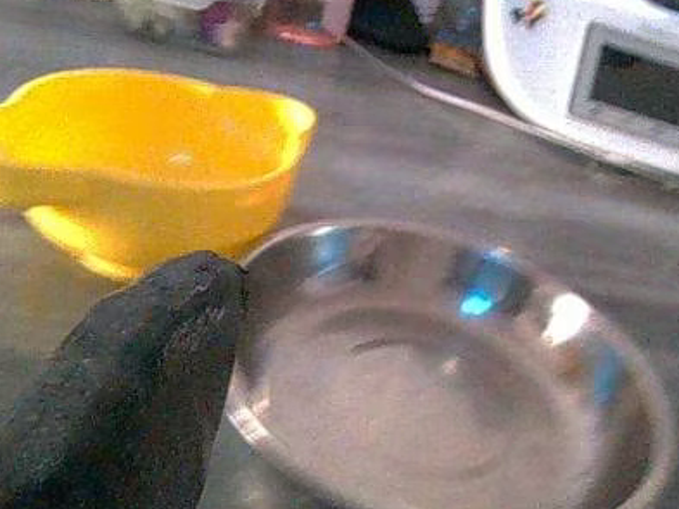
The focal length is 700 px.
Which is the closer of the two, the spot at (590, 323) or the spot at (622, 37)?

The spot at (590, 323)

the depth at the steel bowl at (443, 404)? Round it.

About 25 cm

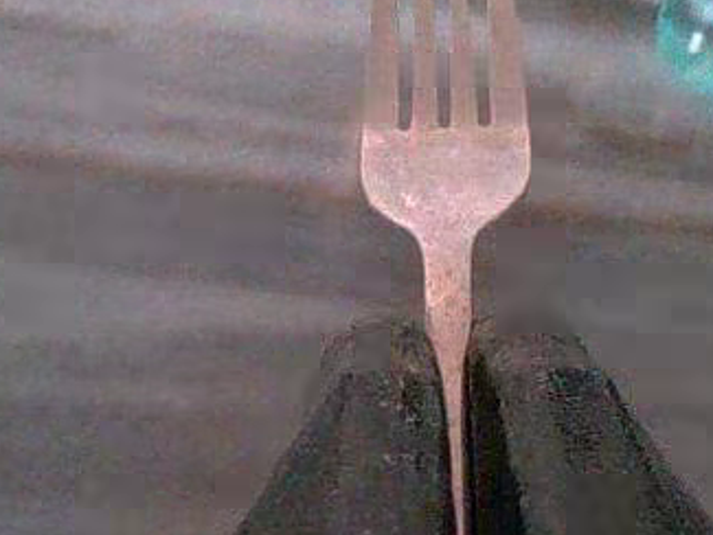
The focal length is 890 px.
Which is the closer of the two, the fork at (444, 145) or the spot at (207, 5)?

The fork at (444, 145)

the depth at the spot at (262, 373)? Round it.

About 18 cm

